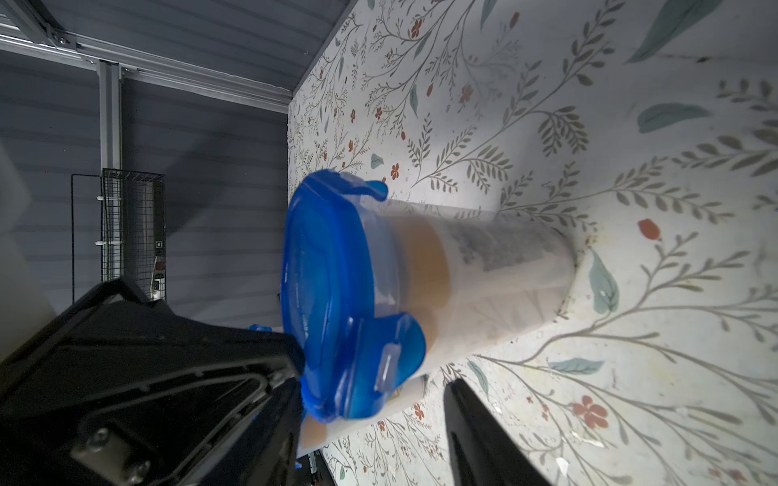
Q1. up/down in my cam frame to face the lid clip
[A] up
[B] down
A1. [A]

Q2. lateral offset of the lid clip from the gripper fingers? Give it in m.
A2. 0.005 m to the right

